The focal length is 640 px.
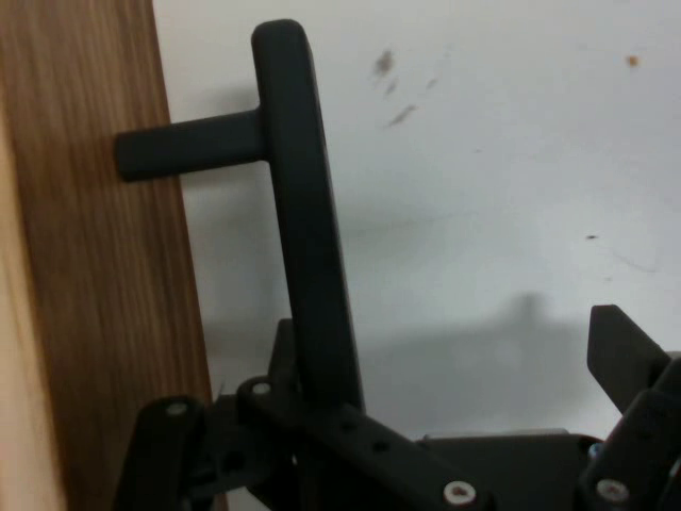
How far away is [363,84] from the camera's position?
22.6cm

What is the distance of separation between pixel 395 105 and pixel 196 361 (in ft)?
0.368

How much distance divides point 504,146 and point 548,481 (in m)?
0.140

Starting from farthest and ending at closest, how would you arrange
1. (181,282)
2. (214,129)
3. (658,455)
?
1. (181,282)
2. (214,129)
3. (658,455)

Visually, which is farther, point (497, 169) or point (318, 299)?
point (497, 169)

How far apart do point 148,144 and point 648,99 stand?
161mm

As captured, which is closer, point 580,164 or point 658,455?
point 658,455

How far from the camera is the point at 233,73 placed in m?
0.228

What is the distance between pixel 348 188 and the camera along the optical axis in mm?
226

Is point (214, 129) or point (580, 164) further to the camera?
point (580, 164)

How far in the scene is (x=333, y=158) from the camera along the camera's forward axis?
0.227 m

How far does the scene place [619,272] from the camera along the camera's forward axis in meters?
0.217

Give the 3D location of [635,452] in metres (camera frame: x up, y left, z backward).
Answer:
(-0.031, -0.047, -0.103)

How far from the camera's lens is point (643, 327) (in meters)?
0.216

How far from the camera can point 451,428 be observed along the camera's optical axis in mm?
222

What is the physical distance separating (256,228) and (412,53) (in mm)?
81

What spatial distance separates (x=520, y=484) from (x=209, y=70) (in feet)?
0.585

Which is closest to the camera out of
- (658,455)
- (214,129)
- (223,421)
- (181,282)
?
(658,455)

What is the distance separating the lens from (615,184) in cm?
21.7

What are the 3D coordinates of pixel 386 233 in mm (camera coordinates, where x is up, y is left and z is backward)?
(7, -16, -225)

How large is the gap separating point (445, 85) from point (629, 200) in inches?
2.86

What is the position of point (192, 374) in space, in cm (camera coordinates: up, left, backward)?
(-4.0, 4.9, -21.3)

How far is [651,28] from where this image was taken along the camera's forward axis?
216 mm
